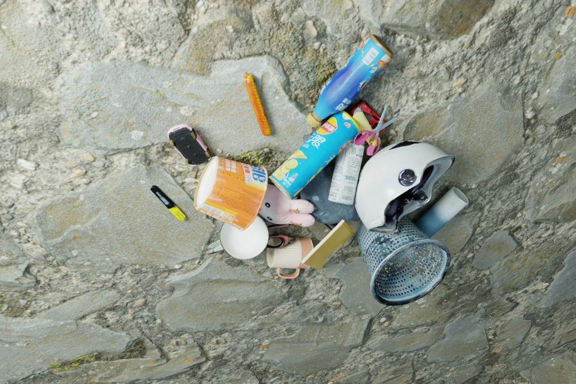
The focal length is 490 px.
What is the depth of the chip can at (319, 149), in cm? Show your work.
Opposite edges: (279, 189), (352, 117)
Physical size across the line of sight ≈ 21.9 cm
Size in the image = √((352 - 279)² + (189 - 117)²) = 103 px
Distance from the camera = focal length · physical size / size in the image = 490 · 21.9 / 103 = 104.2 cm
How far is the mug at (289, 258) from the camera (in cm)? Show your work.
Opposite edges: (266, 249), (312, 249)
Physical size across the line of sight ≈ 12.3 cm
Size in the image = 312 - 266 = 46 px
Distance from the camera = focal length · physical size / size in the image = 490 · 12.3 / 46 = 131.0 cm
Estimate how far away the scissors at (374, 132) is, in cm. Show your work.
Opposite edges: (353, 141), (387, 107)
Physical size across the line of sight ≈ 10.5 cm
Size in the image = √((387 - 353)² + (141 - 107)²) = 48 px
Distance from the camera = focal length · physical size / size in the image = 490 · 10.5 / 48 = 107.2 cm
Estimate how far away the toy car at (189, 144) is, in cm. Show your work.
Opposite edges: (173, 126), (206, 162)
Physical size across the line of sight ≈ 9.9 cm
Size in the image = √((206 - 173)² + (162 - 126)²) = 49 px
Distance from the camera = focal length · physical size / size in the image = 490 · 9.9 / 49 = 99.0 cm
